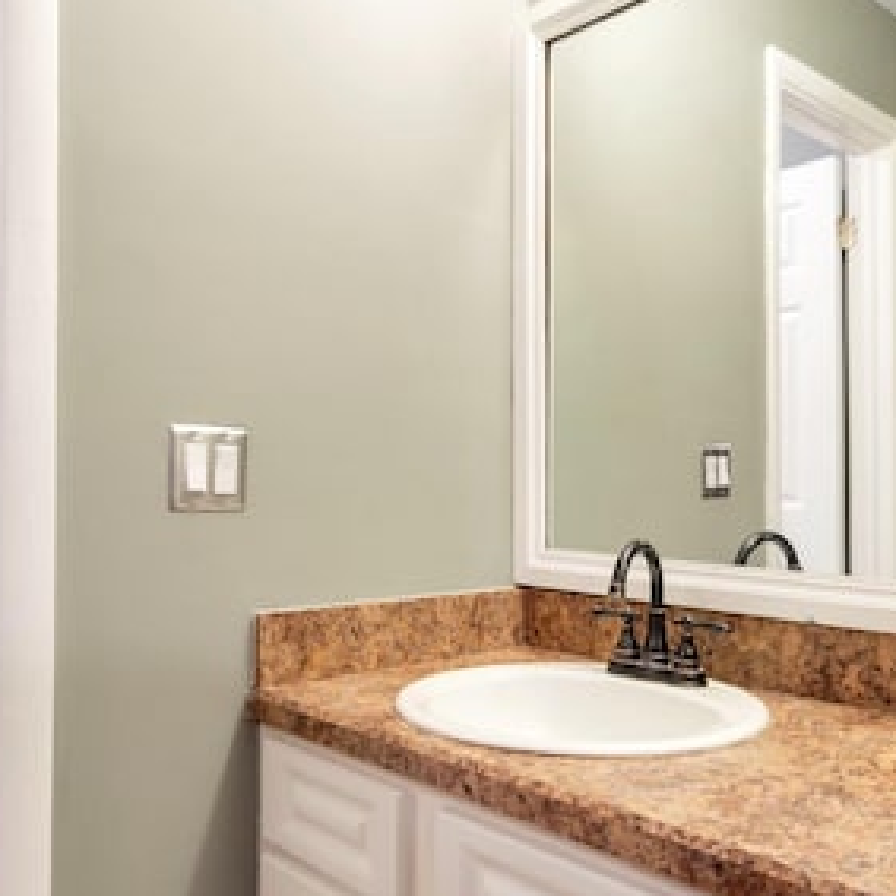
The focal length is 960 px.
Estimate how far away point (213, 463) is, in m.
1.27
